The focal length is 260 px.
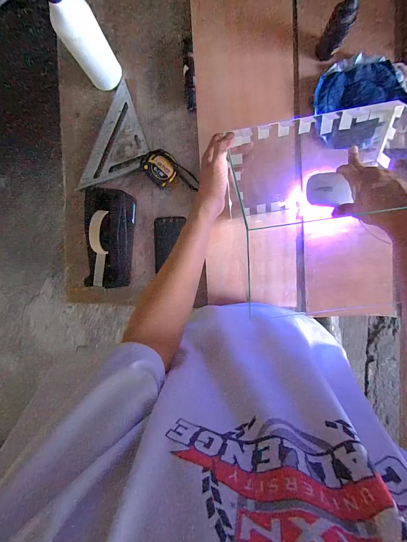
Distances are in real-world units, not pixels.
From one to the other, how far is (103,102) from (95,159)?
4.64 inches

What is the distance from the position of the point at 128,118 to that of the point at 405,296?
2.007ft

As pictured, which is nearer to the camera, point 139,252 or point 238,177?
point 238,177

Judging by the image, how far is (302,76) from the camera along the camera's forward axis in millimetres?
516

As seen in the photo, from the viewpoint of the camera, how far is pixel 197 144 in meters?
0.552

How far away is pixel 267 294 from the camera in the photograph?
0.570 metres

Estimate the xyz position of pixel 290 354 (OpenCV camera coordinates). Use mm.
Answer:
(110, 106, 327)

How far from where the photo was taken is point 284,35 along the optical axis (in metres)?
0.501

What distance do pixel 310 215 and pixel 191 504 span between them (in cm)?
52.3

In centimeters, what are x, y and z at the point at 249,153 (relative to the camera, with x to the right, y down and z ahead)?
(8.2, -21.3, 46.3)

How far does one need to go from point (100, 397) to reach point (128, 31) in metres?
0.662

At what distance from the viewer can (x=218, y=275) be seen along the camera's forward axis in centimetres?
58.4

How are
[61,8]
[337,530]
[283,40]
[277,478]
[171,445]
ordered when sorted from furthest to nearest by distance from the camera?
[283,40], [61,8], [171,445], [277,478], [337,530]

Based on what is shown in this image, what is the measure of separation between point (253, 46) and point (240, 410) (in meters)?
0.629

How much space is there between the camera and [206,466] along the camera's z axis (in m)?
0.195

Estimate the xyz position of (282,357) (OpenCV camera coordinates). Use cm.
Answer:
(9.9, 10.8, 32.0)

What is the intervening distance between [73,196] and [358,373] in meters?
1.545

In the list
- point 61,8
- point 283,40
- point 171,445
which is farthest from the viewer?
point 283,40

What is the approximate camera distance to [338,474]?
7.63 inches

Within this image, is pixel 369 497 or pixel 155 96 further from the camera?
pixel 155 96

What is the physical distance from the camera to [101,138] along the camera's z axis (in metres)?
0.561

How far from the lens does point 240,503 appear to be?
0.567 feet

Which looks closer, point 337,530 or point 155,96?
point 337,530
